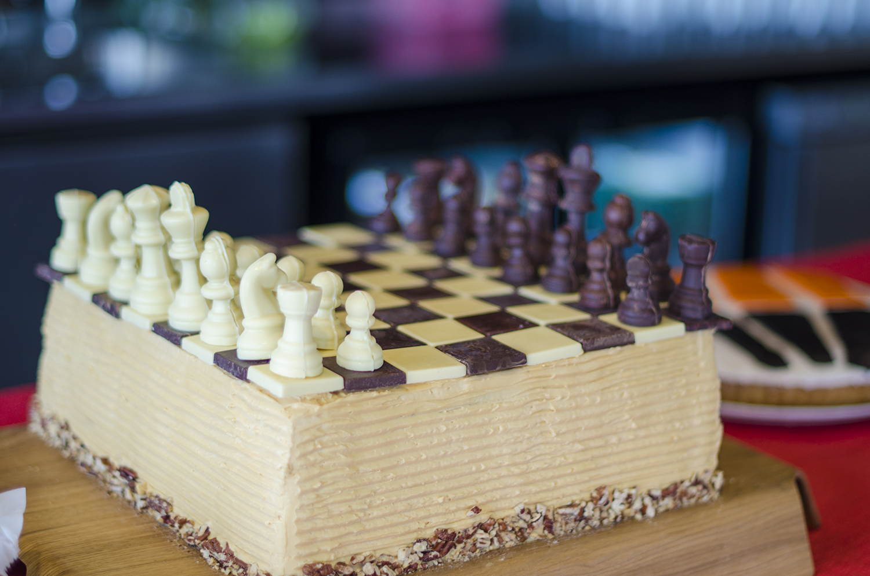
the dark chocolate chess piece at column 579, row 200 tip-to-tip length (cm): 7.4
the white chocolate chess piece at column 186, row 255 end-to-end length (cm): 7.3
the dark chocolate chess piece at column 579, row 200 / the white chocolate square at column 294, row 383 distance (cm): 24.5
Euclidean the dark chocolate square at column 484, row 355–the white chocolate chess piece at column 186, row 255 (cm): 15.8
